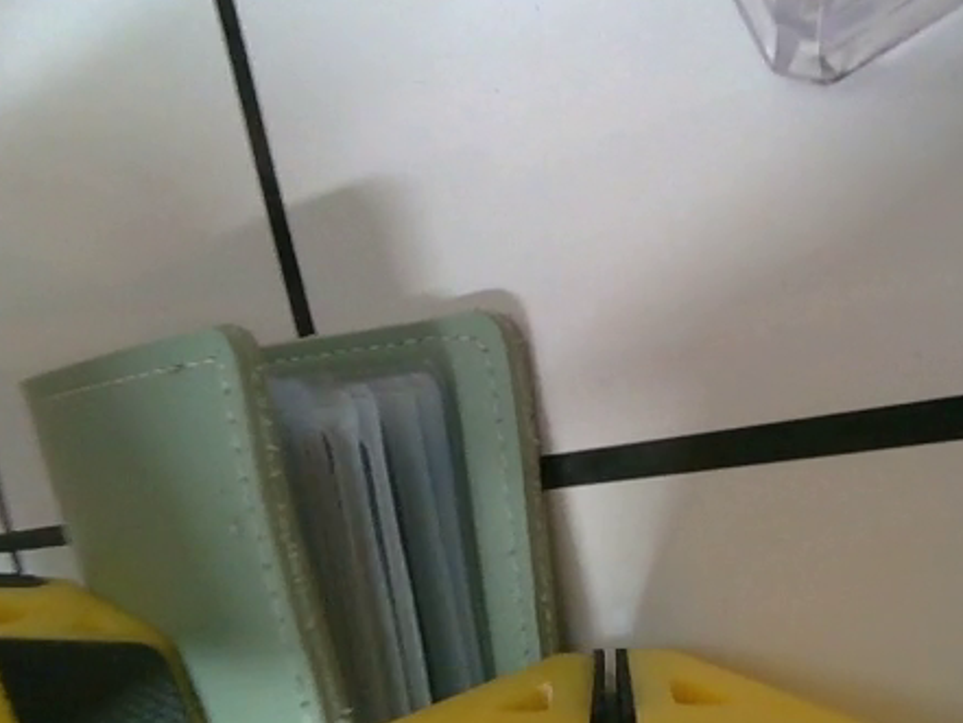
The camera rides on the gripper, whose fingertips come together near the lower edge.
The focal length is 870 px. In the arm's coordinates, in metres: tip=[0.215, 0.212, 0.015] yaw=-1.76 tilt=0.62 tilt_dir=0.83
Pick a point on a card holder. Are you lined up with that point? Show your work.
Card holder: pixel (162, 435)
Going straight down, the gripper lands at: (641, 673)
Offset right in the image ≈ -0.043 m
Offset up in the image ≈ 0.029 m
Image right, in the arm's axes = (cos(yaw), sin(yaw)) = (cos(-1.76), sin(-1.76)) = (-0.188, -0.982)
Image up, in the arm's axes = (-sin(yaw), cos(yaw)) = (0.982, -0.188)
Move = offset right · image right + offset up · image up = -0.043 · (-0.188, -0.982) + 0.029 · (0.982, -0.188) = (0.037, 0.037) m
New position = tip + move = (0.215, 0.212) + (0.037, 0.037) = (0.252, 0.249) m
Distance to move = √(0.037² + 0.037²) = 0.052 m
Lined up (within 0.02 m)? 0.052 ≥ 0.02, so no
